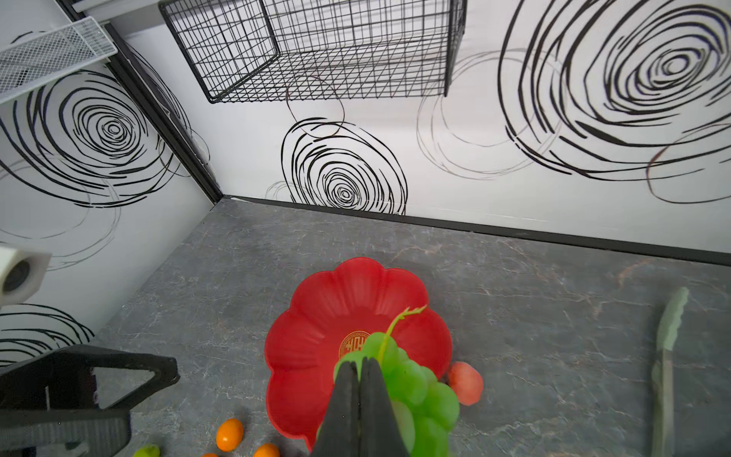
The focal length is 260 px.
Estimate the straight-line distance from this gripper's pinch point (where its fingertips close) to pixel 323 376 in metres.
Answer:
0.324

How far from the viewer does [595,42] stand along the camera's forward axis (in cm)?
29.4

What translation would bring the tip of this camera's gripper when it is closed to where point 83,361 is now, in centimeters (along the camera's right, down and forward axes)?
(-21.0, 4.5, 10.0)

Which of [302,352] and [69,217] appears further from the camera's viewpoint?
[69,217]

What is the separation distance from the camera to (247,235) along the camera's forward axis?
611mm

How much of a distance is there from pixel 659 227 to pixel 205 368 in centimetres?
74.8

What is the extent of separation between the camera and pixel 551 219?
17.85 inches

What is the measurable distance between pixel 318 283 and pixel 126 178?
1.730 feet

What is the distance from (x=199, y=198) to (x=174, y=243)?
13.6 centimetres

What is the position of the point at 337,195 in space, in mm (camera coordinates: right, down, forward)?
(-48, -72, 622)

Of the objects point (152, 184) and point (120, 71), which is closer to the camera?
point (120, 71)

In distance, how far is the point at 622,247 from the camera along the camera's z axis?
419 millimetres

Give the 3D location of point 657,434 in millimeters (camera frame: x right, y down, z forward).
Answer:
(311, 199, 265)

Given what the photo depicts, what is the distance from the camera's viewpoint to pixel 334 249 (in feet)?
1.732

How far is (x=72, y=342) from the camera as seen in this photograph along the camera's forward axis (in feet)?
1.759

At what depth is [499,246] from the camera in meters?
0.452

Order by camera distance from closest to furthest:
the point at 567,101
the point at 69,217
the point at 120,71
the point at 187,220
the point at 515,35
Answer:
1. the point at 515,35
2. the point at 567,101
3. the point at 69,217
4. the point at 120,71
5. the point at 187,220

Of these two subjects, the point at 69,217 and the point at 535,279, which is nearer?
the point at 535,279

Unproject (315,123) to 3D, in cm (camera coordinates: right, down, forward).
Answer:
(-8.6, -19.5, 51.7)

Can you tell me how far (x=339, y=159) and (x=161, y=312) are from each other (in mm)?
464

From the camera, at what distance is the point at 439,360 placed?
0.316 m

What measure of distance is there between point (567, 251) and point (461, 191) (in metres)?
0.191

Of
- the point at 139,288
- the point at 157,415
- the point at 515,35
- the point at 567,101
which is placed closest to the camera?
the point at 515,35

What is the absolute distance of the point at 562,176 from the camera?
403mm

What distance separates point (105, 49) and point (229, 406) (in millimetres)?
605

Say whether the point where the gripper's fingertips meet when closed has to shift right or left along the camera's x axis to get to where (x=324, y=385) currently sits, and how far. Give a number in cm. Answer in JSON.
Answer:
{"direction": "left", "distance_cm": 4.8}

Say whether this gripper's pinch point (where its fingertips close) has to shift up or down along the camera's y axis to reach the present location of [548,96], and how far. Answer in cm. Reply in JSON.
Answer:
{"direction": "up", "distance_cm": 21.5}
